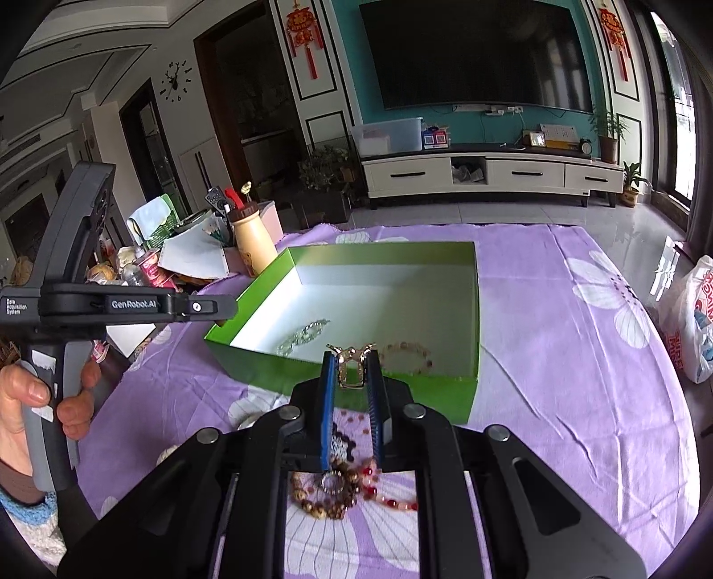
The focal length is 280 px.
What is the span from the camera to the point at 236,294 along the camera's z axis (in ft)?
1.584

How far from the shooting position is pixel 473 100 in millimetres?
1472

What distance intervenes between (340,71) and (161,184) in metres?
2.958

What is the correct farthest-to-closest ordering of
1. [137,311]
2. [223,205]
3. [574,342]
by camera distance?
[223,205] > [574,342] > [137,311]

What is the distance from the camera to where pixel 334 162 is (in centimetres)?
189.7

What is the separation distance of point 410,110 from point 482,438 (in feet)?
7.112

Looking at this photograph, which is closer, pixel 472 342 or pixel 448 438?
pixel 448 438

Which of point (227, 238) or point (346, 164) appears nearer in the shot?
point (227, 238)

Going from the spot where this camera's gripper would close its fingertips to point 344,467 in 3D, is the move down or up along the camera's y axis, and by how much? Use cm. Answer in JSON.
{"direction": "down", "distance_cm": 11.3}

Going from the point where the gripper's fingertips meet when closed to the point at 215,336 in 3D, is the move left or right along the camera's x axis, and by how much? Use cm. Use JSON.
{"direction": "left", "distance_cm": 16.0}

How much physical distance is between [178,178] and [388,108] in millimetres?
2485

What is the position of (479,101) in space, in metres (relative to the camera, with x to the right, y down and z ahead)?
(0.904, -1.342, 1.458)

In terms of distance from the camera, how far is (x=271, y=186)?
3.180 meters

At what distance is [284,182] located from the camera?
3.349m

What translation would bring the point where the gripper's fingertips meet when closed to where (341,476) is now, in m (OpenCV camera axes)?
(-0.011, 0.121, 0.063)

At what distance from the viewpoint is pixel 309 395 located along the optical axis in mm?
88

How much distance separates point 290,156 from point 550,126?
10.571 feet

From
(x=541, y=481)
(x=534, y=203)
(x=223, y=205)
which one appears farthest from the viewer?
(x=534, y=203)

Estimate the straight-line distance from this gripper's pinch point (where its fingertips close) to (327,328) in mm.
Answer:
229

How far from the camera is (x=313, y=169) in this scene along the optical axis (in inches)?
75.96

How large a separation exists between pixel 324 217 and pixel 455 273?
1.655 metres

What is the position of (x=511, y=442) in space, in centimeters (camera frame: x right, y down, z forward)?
(4.3, 4.1, 5.6)

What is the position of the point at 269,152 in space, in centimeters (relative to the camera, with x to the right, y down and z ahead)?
(-108.7, -179.2, 314.0)

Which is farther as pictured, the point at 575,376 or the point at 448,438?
the point at 575,376

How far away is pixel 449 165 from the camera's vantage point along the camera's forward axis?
160.0 cm

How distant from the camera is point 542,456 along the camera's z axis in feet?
0.514

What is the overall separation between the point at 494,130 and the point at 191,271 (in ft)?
6.927
